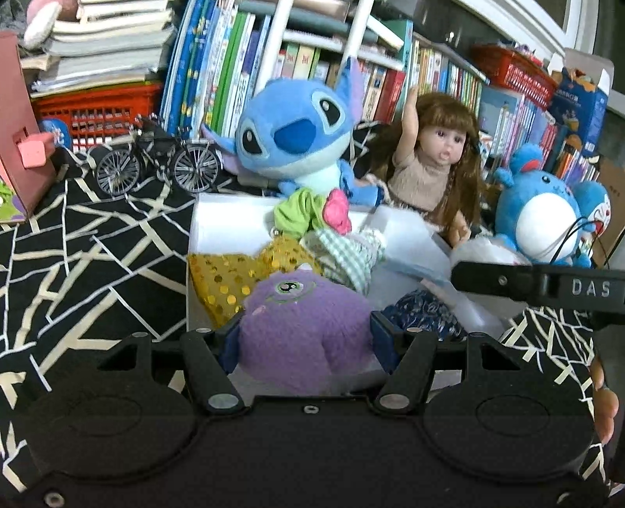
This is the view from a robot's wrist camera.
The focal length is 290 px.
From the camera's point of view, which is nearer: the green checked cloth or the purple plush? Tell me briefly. The purple plush is nearer.
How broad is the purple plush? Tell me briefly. Maybe 62 millimetres.
